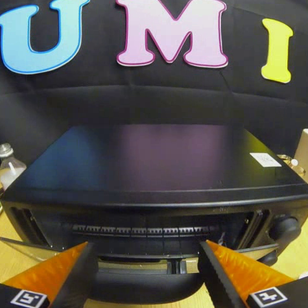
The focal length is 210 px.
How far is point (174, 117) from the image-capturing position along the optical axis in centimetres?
67.2

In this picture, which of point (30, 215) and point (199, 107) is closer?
point (30, 215)

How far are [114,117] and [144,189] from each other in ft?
1.649

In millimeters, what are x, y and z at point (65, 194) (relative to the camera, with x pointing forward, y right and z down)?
(178, -80, 41)

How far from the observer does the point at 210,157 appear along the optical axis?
0.247 metres

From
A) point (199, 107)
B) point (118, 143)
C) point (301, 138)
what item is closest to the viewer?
point (118, 143)

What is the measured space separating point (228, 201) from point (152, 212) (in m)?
0.065

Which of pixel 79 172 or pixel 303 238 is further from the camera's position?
pixel 303 238

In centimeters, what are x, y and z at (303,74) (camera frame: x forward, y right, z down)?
(66.7, 63.1, -38.8)

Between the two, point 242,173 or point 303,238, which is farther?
point 303,238

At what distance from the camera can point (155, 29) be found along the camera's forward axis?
54.2 cm

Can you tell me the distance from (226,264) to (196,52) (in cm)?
66.2

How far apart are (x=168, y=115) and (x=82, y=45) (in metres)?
0.371

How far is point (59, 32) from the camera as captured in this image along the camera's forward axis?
0.497m

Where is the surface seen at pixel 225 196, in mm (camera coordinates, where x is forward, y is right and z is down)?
(176, 64, 42)

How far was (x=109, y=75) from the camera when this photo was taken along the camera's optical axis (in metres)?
0.589

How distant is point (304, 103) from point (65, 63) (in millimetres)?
928

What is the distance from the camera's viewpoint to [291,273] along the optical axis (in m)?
0.242

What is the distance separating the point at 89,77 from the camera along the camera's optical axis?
581mm

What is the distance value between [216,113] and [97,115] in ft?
1.270

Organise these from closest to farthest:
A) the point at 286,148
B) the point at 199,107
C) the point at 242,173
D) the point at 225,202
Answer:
the point at 225,202, the point at 242,173, the point at 199,107, the point at 286,148

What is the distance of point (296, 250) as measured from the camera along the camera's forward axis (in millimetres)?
289

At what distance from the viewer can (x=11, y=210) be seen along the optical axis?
0.568 feet
